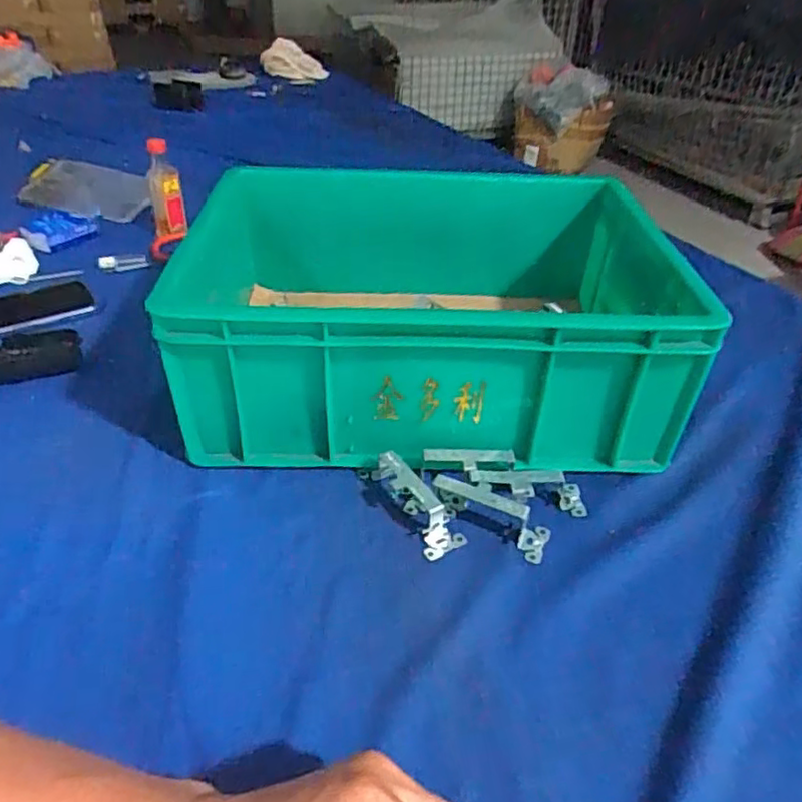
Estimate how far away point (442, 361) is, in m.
0.520
